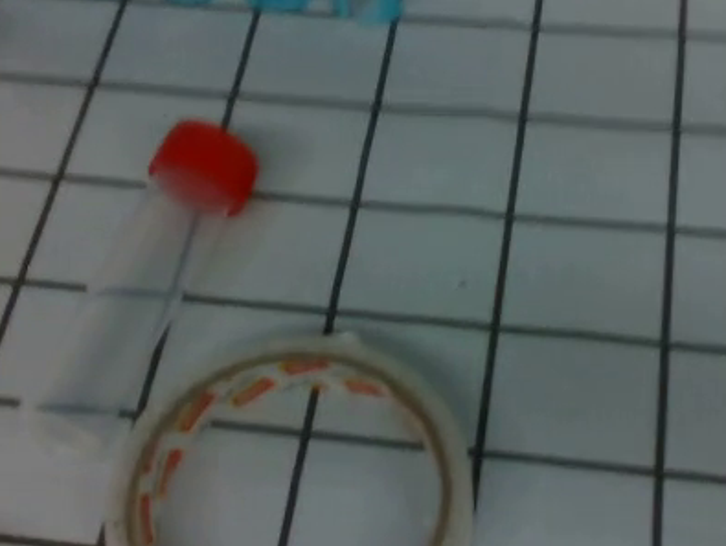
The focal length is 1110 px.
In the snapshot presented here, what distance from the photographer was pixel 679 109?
1.233 ft

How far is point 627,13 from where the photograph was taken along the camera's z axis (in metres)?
0.400

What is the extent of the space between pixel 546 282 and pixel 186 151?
0.387 ft

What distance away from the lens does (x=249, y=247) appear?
36.0 cm

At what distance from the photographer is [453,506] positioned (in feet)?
0.974

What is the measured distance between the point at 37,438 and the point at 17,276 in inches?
2.28

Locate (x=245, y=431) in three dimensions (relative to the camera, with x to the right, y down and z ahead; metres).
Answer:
(-0.034, 0.046, 0.323)

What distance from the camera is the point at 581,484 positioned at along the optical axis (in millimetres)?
308

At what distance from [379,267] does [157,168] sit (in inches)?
2.94

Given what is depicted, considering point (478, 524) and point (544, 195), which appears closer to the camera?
point (478, 524)

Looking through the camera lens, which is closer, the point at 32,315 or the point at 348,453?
the point at 348,453

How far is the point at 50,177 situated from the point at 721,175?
22.2cm

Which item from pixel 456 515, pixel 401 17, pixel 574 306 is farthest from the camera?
pixel 401 17

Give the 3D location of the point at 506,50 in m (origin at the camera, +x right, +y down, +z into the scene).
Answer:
(0.051, -0.079, 0.396)

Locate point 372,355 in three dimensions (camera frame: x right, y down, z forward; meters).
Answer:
(0.003, 0.023, 0.312)

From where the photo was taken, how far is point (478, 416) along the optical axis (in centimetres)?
32.2

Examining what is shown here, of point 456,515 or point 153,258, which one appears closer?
point 456,515

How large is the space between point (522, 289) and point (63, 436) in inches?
5.72

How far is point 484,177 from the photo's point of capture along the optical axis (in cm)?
36.7

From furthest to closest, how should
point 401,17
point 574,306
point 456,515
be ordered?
point 401,17, point 574,306, point 456,515

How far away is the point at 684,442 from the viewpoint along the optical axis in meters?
0.312

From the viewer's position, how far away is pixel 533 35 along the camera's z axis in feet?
1.308

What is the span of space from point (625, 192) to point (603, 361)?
0.063 m
